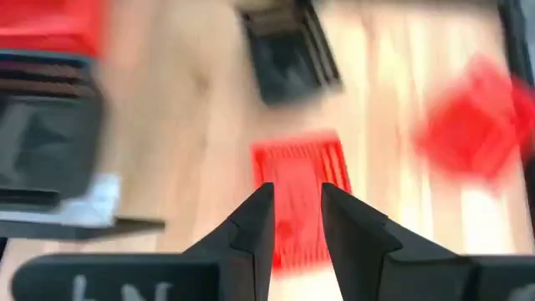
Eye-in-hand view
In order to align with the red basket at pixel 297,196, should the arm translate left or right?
Right, that's it.
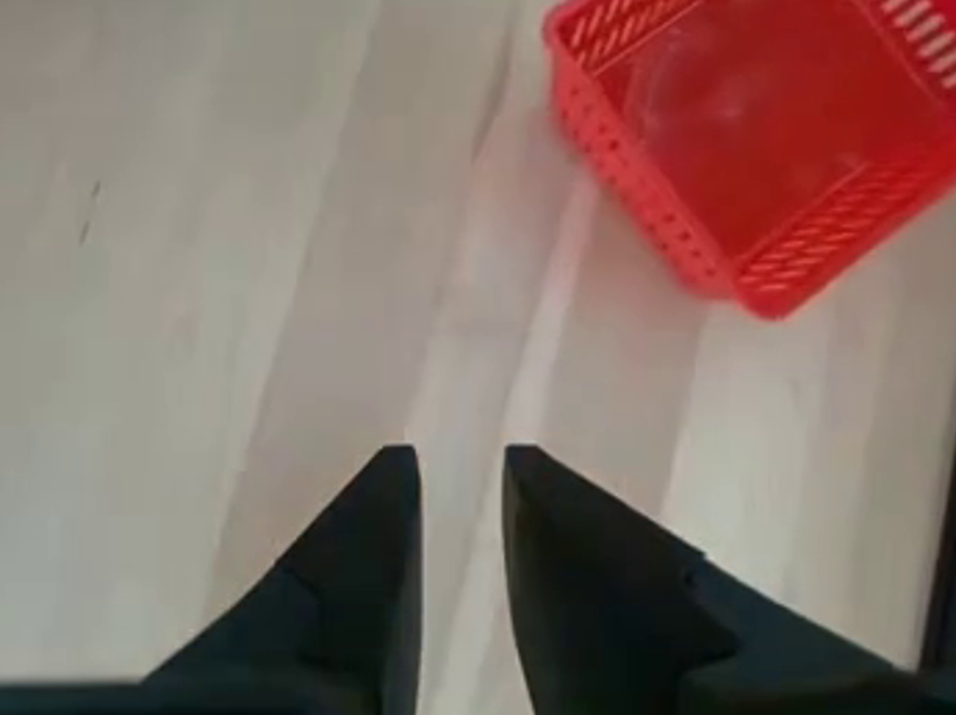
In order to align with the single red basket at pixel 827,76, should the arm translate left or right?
Right, that's it.
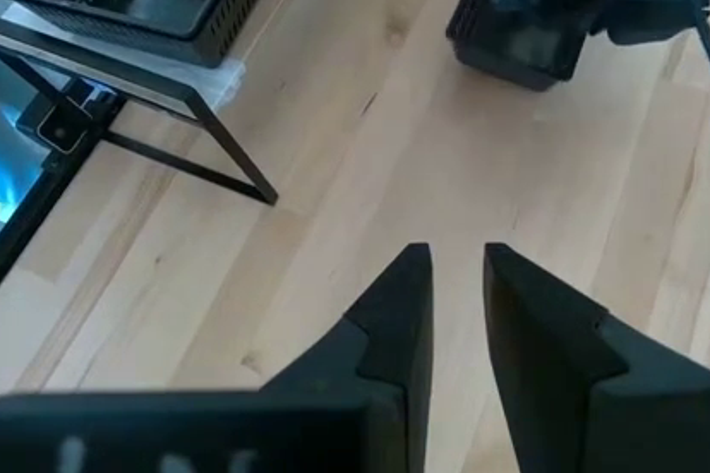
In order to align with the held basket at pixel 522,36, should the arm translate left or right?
Right, that's it.
